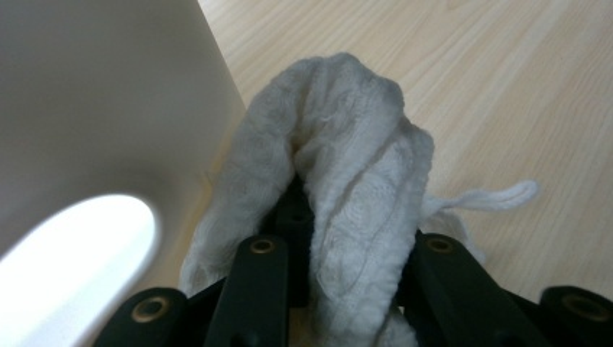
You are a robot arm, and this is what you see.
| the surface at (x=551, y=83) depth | 176 mm |
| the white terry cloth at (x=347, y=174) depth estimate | 78 mm |
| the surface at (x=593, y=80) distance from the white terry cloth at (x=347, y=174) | 183 mm |
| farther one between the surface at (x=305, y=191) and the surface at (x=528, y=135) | The surface at (x=528, y=135) |
